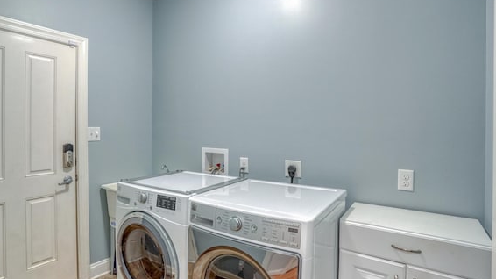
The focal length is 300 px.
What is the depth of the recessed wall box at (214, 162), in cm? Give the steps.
Edges: (214, 147), (214, 173)
True size: about 22.2 cm
Size in pixels = 173 - 147 = 26 px
Depth = focal length * true size / size in pixels = 300 * 22.2 / 26 = 256.2 cm
